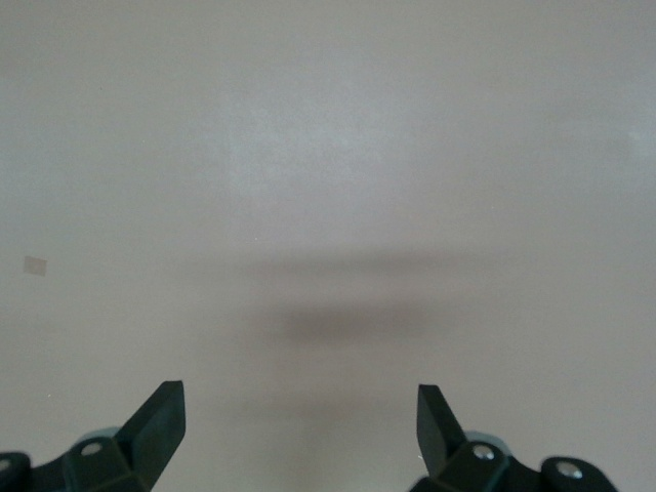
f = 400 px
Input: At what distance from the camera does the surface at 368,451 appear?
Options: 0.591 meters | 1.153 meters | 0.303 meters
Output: 0.591 meters
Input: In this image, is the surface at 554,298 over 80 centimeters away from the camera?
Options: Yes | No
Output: No
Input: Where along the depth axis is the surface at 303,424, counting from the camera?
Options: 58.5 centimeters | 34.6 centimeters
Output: 58.5 centimeters
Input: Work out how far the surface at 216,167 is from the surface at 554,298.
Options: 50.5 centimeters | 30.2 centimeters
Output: 50.5 centimeters
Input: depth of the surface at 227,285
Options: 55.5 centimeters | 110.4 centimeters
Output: 55.5 centimeters
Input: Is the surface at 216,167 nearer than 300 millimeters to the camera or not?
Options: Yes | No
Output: No
